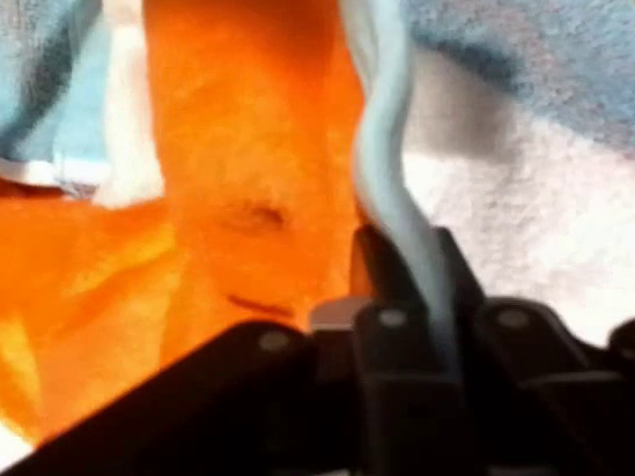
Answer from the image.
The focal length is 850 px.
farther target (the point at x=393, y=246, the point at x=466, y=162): The point at x=466, y=162.
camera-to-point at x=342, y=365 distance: 5.0 inches.
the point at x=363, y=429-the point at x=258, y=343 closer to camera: The point at x=363, y=429.
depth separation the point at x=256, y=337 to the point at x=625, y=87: 4.3 inches.
